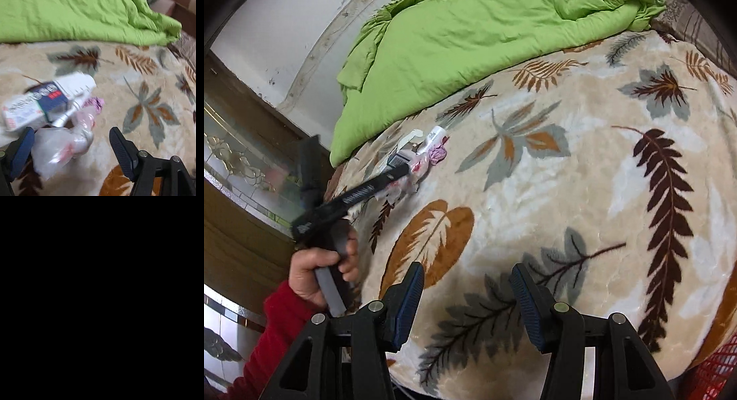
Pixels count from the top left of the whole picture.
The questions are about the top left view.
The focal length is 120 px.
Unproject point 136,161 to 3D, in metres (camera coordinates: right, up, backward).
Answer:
(0.028, -0.042, -0.074)

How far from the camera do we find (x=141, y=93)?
0.255 m

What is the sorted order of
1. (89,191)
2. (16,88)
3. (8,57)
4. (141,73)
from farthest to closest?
1. (141,73)
2. (8,57)
3. (16,88)
4. (89,191)

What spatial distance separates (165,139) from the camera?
0.631ft

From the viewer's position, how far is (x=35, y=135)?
0.102 meters

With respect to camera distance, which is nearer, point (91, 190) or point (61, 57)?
point (91, 190)

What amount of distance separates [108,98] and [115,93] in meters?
0.022

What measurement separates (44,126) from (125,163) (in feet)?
0.292

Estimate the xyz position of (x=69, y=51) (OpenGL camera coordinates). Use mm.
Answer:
(-69, 119, -292)

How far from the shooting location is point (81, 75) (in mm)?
154

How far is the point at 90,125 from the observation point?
5.62 inches

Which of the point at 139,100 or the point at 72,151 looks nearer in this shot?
the point at 72,151

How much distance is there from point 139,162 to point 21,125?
0.106 m

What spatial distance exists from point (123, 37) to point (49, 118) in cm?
39.6

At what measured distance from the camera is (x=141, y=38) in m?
0.458

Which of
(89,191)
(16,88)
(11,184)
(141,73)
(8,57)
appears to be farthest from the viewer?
(141,73)

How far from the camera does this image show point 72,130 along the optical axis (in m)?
0.126

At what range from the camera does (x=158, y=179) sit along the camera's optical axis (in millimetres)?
140

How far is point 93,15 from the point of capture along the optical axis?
373 mm

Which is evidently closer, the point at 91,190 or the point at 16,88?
the point at 91,190

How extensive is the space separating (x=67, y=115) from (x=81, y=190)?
3.59 inches

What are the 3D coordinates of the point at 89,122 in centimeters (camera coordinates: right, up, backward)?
(-0.9, -2.8, -14.4)

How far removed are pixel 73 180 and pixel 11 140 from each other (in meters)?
0.087
